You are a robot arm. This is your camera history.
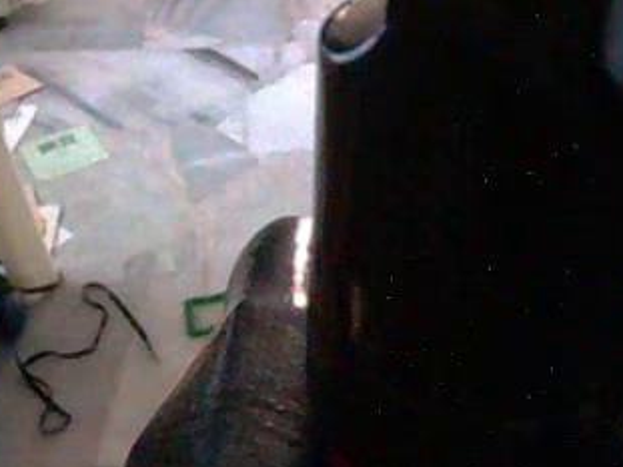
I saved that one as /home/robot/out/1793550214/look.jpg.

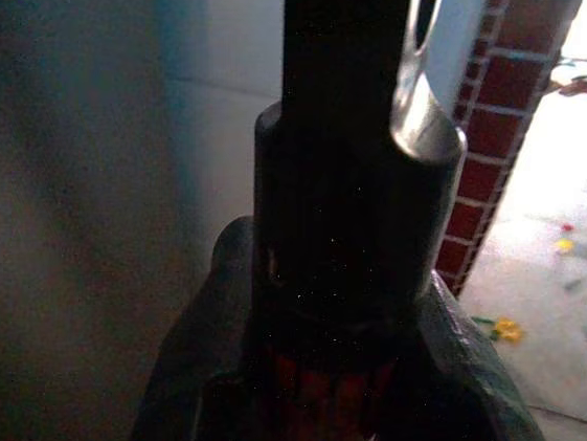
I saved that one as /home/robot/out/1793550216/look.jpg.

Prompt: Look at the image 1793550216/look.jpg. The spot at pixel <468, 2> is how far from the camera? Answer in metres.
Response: 0.35 metres

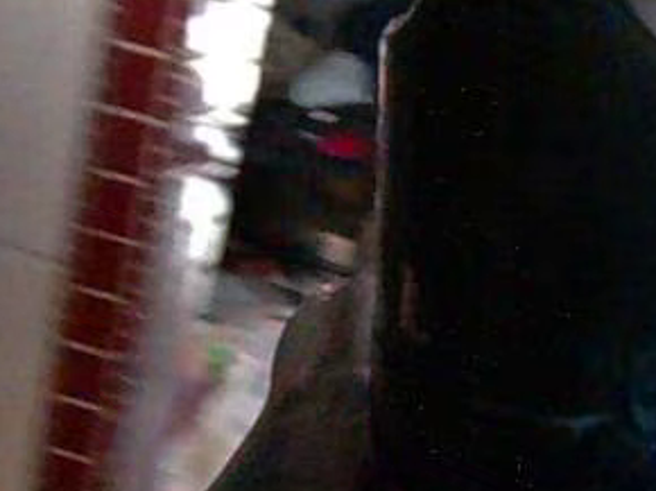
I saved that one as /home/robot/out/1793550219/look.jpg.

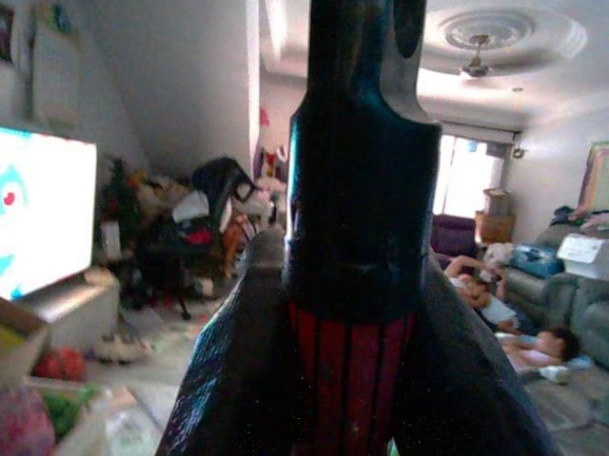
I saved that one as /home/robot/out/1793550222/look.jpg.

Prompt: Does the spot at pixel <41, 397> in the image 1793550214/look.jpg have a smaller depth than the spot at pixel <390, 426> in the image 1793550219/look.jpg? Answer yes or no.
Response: no

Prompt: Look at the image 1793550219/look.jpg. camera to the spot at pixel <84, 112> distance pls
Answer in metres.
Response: 0.72 metres

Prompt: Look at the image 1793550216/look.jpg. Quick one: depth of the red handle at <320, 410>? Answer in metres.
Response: 0.07 metres

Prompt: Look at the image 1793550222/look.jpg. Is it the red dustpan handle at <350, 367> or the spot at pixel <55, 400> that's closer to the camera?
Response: the red dustpan handle at <350, 367>

